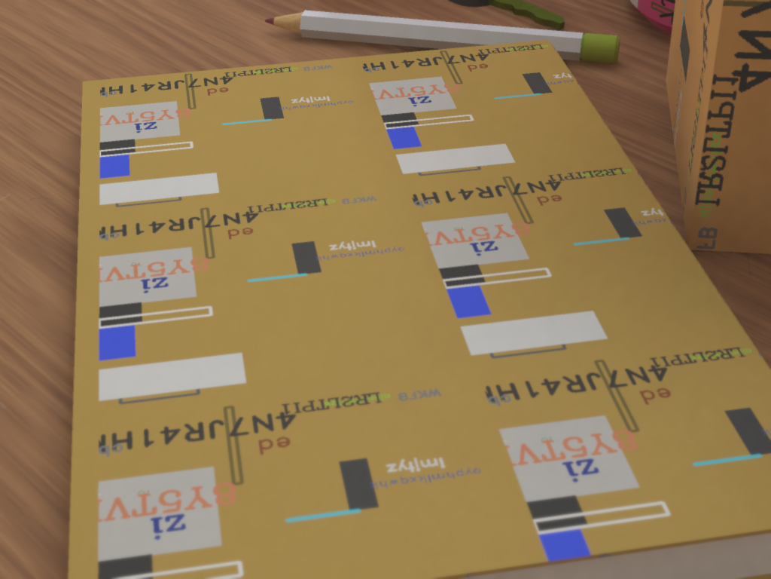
Prompt: camera to the pencil near [443, 34] distance pls
Round it.
Response: ~42 cm

Prompt: Give me the range from the camera to pixel [131, 437]. Round it.
Response: ~25 cm

Prompt: Which of the two, pixel [547, 498] or pixel [678, 219], is further from the camera?
Response: pixel [678, 219]

Prompt: I want the one farther from the camera, pixel [494, 68] or pixel [416, 372].
Response: pixel [494, 68]

Prompt: Work out which of pixel [732, 339] and pixel [665, 202] is closer to the camera.
Response: pixel [732, 339]

